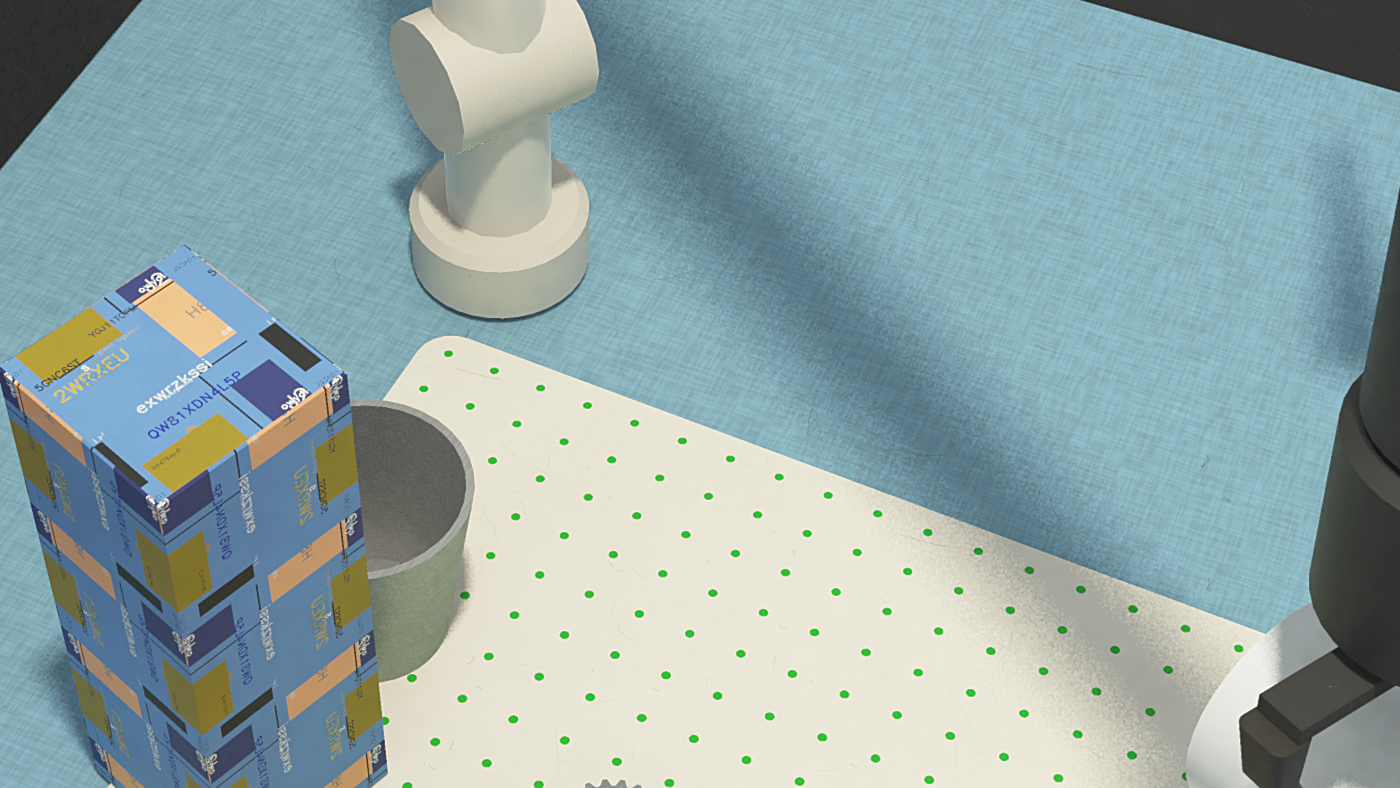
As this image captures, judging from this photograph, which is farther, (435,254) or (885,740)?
(435,254)

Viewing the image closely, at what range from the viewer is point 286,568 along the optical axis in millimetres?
839

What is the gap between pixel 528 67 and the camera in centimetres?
102.7

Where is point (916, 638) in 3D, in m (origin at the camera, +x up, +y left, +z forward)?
(-0.090, -0.079, 1.011)

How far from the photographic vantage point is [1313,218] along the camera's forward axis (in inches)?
45.77

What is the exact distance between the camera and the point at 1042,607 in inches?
40.24

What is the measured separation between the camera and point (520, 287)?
3.592 feet

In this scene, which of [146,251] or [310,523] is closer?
[310,523]

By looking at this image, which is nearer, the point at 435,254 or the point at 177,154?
the point at 435,254

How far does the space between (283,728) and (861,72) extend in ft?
1.496

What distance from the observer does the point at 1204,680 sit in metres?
1.003

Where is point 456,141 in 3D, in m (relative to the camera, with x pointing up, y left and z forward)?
(0.095, 0.091, 1.034)

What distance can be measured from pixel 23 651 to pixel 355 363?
0.179 metres

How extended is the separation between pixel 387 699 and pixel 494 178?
0.212 metres

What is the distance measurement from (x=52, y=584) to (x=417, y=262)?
27.5cm

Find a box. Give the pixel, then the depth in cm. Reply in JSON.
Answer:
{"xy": [202, 537], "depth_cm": 79.4}

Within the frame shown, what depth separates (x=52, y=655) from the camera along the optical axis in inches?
39.31

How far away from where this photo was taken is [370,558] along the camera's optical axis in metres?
1.022
